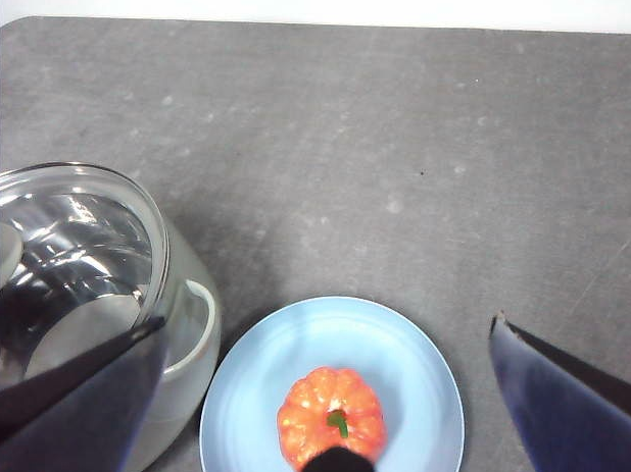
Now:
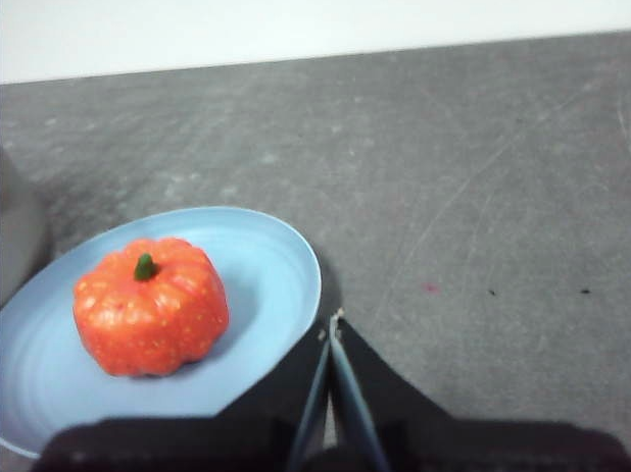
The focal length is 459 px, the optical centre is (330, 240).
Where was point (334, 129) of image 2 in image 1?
[457, 171]
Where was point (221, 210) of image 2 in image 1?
[365, 301]
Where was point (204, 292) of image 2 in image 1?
[378, 439]
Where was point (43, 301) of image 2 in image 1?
[231, 380]
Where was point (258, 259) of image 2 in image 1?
[399, 356]
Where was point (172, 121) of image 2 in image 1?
[290, 125]
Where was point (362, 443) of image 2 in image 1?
on the gripper
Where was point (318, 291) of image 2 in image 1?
[460, 427]
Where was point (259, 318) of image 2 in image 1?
[405, 426]
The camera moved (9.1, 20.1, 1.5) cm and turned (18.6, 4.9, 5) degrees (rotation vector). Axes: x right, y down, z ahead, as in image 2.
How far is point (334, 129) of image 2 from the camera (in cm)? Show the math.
In image 1: (457, 171)
Lens distortion: small
With the camera's turn undone = (457, 171) rotated by (-18.6, -4.9, -5) degrees = (416, 312)
Shift in y = 312 - 129 = 183 px
Pixels from centre = 312 - 240 = 72 px
Depth = (focal length * move down - pixels from centre * move ahead) / shift = (459 * 20.1 - 72 * 1.5) / 183 = (9225.9 - 108) / 183 = 9117.9 / 183 = 49.8 cm
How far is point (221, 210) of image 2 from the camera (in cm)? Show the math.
In image 1: (365, 301)
Lens distortion: small
With the camera's turn undone = (365, 301) rotated by (-18.6, -4.9, -5) degrees = (340, 463)
Shift in y = 463 - 210 = 253 px
Pixels from centre = 463 - 240 = 223 px
Depth = (focal length * move down - pixels from centre * move ahead) / shift = (459 * 20.1 - 223 * 1.5) / 253 = (9225.9 - 334.5) / 253 = 8891.4 / 253 = 35.1 cm
